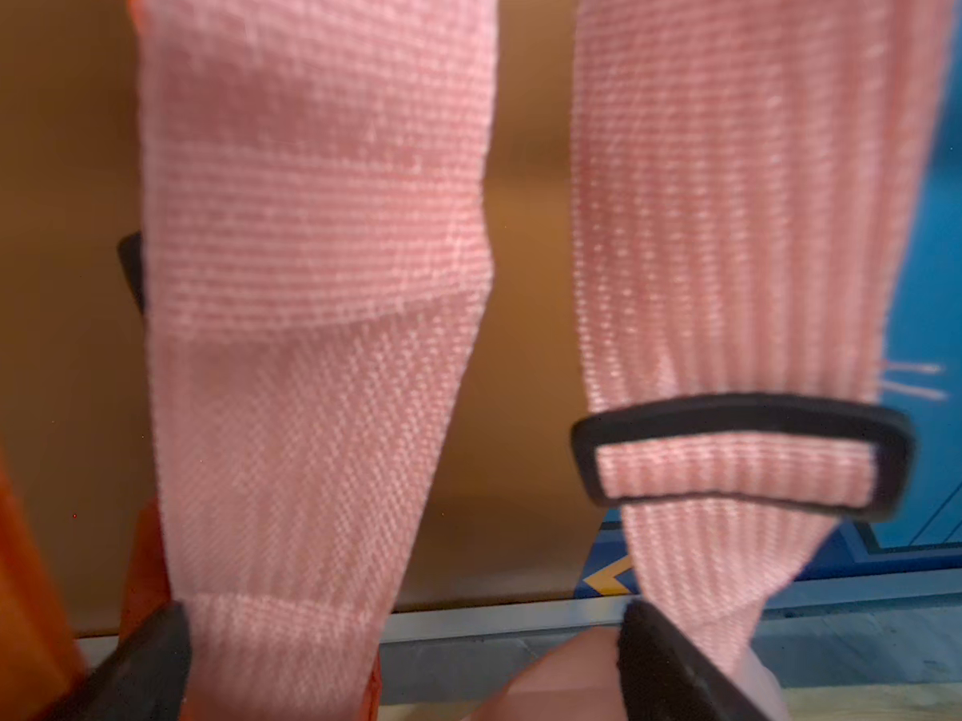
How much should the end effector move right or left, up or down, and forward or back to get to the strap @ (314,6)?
Left: 0.9 cm, up: 9.1 cm, back: 0.3 cm

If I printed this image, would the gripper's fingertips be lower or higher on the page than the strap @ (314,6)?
Lower

